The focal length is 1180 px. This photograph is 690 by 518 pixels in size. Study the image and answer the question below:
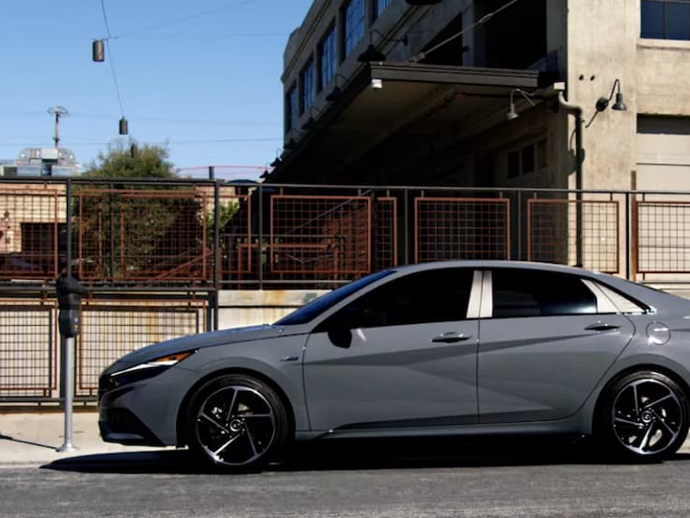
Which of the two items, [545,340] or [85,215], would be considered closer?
[545,340]

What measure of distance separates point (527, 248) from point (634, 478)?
582 centimetres

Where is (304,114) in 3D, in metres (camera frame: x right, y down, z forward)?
(-1.51, -5.46, 44.89)

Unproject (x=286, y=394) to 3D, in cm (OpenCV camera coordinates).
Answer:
(-42, 98, 862)

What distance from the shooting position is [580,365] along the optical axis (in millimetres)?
8825

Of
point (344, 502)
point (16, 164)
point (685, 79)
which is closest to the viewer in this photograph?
point (344, 502)

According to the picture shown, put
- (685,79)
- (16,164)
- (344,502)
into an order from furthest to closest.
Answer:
(16,164) > (685,79) > (344,502)

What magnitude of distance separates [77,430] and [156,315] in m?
2.02

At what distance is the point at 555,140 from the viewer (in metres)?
18.1

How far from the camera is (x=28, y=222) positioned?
43.3 feet

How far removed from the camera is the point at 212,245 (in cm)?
1340

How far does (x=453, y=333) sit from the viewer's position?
879 centimetres

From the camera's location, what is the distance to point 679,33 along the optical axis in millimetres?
18235

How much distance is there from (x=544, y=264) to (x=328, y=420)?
210 centimetres

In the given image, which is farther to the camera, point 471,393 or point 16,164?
point 16,164

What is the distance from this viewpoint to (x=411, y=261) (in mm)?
13513

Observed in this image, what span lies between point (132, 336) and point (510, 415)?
5528 millimetres

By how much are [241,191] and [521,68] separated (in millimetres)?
10295

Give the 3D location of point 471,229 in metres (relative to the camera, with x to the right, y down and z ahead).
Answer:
(1.47, -0.35, 13.74)

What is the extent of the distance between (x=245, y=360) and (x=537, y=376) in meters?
2.18

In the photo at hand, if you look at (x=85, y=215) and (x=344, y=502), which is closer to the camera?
(x=344, y=502)

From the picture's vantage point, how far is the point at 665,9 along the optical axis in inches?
717

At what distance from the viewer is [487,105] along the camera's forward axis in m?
19.8
